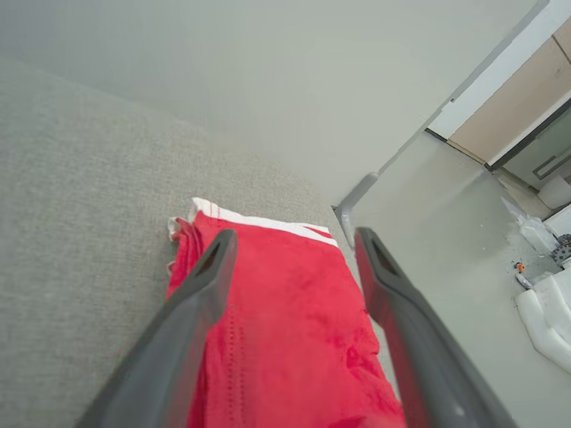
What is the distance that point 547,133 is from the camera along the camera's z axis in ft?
11.30

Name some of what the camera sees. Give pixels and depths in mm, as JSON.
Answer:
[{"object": "garment", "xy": [289, 333], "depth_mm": 149}]

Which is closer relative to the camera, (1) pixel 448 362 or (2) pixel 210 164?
(1) pixel 448 362

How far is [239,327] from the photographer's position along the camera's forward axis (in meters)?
0.13

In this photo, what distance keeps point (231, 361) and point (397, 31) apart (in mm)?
661

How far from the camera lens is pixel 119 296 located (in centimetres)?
14.8

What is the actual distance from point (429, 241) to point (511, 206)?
2.24 m

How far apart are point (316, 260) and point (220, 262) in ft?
0.38

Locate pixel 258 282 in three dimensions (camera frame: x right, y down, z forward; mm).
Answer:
(-14, 36, 155)

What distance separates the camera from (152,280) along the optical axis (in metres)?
0.16

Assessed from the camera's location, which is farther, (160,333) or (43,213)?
(43,213)

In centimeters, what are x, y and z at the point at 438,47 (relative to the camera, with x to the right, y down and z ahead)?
(32.3, -35.2, 60.9)

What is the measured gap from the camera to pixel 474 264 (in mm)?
1663

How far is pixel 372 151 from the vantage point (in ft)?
2.63

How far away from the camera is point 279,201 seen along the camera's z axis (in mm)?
288

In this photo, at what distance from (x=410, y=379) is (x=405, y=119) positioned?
0.78 meters

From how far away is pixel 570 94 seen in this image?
3.06 m

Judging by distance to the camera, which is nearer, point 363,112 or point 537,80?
point 363,112
